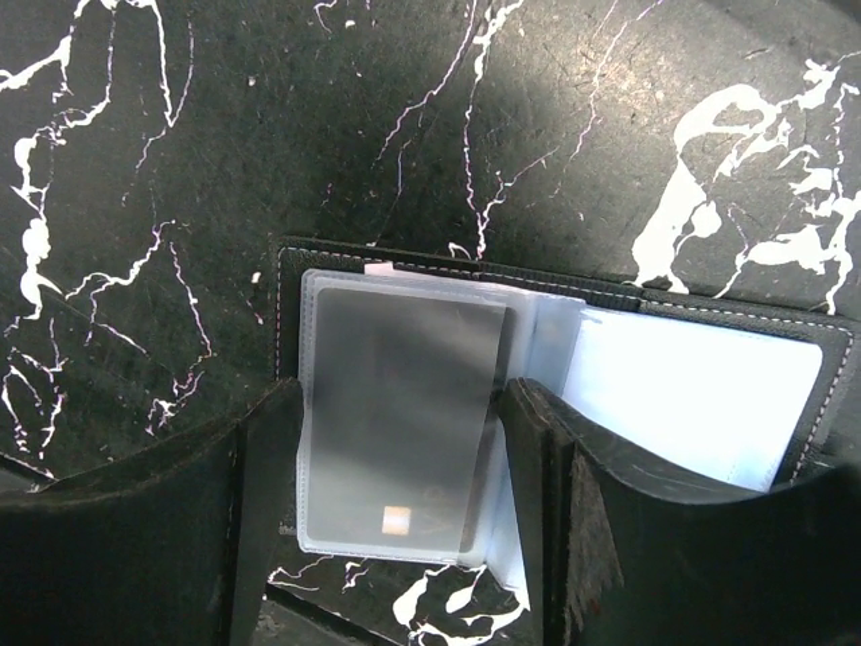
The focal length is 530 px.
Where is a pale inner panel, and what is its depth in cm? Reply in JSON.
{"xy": [692, 390], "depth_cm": 14.3}
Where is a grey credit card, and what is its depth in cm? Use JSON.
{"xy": [404, 355], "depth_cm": 14.7}
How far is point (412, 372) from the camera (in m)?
0.149
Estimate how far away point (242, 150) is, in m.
0.142
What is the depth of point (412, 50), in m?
0.128
